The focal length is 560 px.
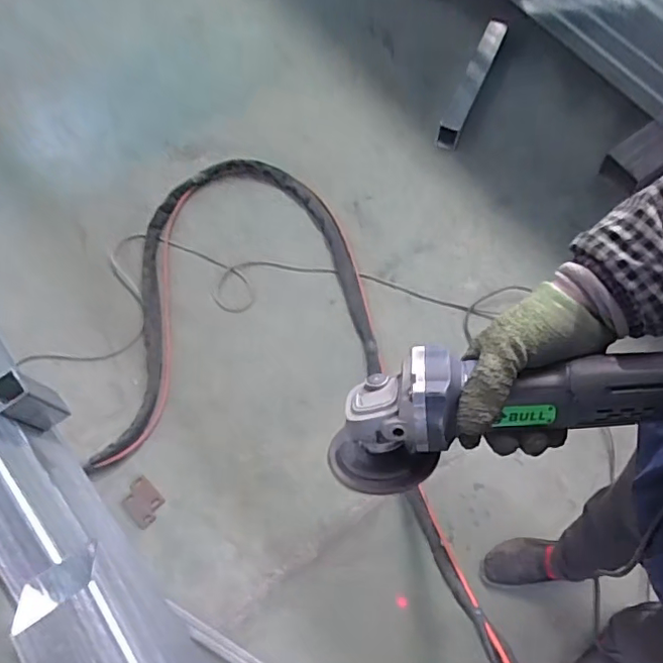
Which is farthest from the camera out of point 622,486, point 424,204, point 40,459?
point 424,204

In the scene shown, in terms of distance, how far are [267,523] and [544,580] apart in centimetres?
63.3

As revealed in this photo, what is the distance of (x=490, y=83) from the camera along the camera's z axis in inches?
66.00

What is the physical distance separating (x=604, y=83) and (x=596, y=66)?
50 mm

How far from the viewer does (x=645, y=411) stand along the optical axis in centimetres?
38.4

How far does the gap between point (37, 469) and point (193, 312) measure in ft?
3.346

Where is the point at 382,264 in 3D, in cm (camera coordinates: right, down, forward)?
(14.2, -16.5, 151.6)

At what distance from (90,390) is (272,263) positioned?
0.550m

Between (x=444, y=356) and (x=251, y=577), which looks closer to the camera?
(x=444, y=356)

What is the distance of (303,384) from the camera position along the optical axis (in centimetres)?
140.3

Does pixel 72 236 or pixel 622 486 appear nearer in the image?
pixel 622 486

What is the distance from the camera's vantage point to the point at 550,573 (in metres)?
1.084

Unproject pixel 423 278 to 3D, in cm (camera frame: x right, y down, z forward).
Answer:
(24.7, -13.1, 149.2)

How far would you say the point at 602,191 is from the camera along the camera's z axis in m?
1.495

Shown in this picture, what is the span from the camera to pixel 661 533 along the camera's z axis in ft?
1.557

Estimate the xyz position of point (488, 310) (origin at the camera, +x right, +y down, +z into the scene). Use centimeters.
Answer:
(40.2, -4.8, 140.8)

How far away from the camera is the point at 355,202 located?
162.9cm

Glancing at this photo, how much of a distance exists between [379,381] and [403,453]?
0.063 meters

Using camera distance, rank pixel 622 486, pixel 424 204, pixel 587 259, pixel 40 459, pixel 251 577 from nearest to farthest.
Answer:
pixel 587 259, pixel 40 459, pixel 622 486, pixel 251 577, pixel 424 204

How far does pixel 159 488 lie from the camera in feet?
4.412

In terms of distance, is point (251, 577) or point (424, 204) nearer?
point (251, 577)

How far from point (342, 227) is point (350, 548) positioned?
849mm

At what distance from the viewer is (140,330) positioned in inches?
58.62
